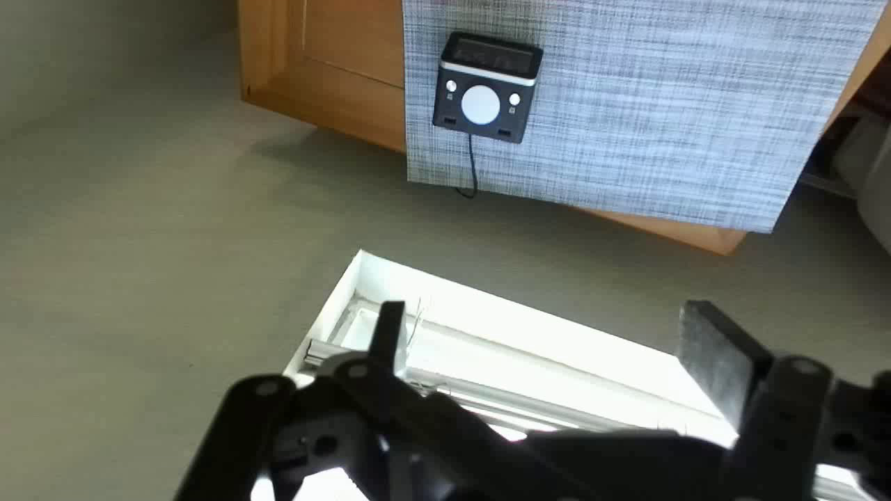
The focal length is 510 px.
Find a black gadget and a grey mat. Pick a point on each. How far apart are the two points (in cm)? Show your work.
Black gadget: at (487, 90), depth ≈ 51.0 cm
Grey mat: at (640, 125), depth ≈ 56.2 cm
Difference in the image plane ≈ 17.3 cm
Depth difference = 56.2 - 51.0 = 5.2 cm
Total distance = sqrt(difference in the image plane^2 + depth difference^2) = sqrt(17.3^2 + 5.2^2) = 18.1 cm
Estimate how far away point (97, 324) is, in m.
0.475
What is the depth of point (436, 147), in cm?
63.6
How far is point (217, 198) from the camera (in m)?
0.630
